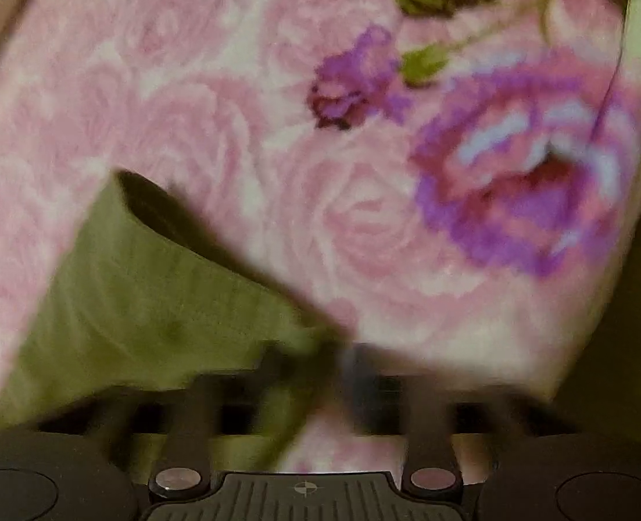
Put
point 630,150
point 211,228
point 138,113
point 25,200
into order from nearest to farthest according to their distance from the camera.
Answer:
point 630,150
point 211,228
point 138,113
point 25,200

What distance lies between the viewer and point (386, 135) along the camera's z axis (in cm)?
18.3

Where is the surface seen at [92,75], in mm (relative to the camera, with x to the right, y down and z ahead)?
(-192, -156, 308)

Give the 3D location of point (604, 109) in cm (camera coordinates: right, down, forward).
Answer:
(11.7, -6.1, 14.3)

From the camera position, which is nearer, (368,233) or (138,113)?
(368,233)

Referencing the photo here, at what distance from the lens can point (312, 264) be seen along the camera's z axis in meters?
0.186

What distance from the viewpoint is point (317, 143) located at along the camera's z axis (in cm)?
19.7

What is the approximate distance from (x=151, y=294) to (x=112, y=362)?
0.045 m

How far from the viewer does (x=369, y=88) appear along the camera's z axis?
19.1cm

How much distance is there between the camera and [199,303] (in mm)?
162

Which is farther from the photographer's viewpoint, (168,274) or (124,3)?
(124,3)

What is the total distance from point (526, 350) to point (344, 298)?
0.075m

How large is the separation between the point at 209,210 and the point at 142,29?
0.630ft

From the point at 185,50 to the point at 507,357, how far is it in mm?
260

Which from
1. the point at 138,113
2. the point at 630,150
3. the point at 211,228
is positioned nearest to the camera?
the point at 630,150

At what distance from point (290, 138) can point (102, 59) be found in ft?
0.747

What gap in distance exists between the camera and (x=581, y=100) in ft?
0.485

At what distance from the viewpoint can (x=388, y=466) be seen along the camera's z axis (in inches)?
6.13

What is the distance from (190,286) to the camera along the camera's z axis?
0.162 metres

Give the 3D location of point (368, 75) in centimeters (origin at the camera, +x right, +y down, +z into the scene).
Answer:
(2.3, -8.7, 19.3)

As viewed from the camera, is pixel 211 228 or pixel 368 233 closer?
pixel 368 233

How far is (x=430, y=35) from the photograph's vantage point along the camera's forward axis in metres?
0.183

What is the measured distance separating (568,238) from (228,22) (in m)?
0.230
